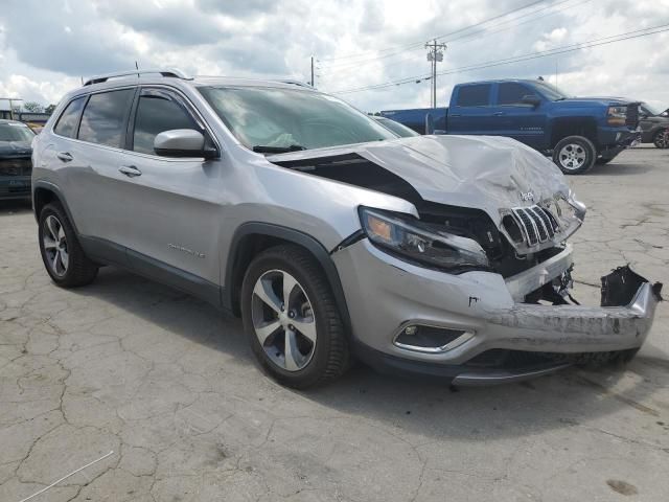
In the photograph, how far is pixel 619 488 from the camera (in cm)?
230

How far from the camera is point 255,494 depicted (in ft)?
7.63

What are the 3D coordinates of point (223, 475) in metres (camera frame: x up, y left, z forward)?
(-0.98, 0.48, 2.44)

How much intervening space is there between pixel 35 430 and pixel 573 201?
3.39m

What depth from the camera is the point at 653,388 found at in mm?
3166

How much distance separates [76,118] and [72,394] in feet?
8.89

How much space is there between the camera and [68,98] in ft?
16.7

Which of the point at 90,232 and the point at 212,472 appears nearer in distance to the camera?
the point at 212,472

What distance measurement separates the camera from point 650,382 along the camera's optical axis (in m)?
3.24

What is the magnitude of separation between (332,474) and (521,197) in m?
1.77

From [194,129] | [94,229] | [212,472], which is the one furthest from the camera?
[94,229]

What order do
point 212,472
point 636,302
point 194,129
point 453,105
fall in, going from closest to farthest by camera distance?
1. point 212,472
2. point 636,302
3. point 194,129
4. point 453,105

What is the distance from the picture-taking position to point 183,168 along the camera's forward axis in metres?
3.61

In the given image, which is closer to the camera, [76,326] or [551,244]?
[551,244]

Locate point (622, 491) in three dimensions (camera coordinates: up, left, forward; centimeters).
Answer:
(-98, -117, 229)

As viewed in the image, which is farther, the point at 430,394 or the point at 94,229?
the point at 94,229

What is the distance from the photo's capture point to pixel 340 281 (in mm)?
2785

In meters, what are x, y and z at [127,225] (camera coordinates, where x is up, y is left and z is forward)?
(0.19, 1.54, 4.17)

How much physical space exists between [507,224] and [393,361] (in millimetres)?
934

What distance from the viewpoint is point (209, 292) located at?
3557 mm

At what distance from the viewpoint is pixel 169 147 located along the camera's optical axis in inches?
129

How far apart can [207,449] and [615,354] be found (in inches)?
86.3

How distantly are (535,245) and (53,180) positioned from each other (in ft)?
13.4
